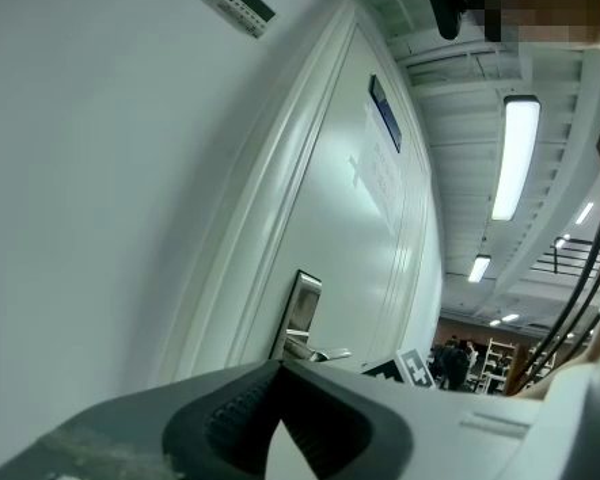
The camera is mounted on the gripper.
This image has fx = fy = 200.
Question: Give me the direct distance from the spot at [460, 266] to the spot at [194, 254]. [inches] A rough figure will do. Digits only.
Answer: 149

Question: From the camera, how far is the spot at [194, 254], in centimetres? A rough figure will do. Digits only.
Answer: 20

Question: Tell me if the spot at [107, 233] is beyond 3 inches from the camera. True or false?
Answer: true

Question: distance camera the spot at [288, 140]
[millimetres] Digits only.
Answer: 292

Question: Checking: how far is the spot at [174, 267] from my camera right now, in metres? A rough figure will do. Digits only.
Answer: 0.19

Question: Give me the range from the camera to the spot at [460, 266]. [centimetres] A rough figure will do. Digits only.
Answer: 285

